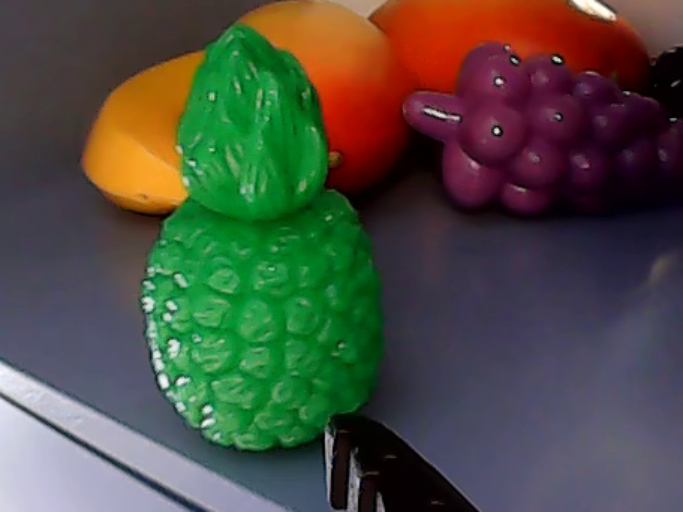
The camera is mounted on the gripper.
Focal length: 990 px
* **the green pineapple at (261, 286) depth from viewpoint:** 152 millimetres.
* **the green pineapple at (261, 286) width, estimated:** 36 millimetres.
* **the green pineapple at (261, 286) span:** 67 millimetres.
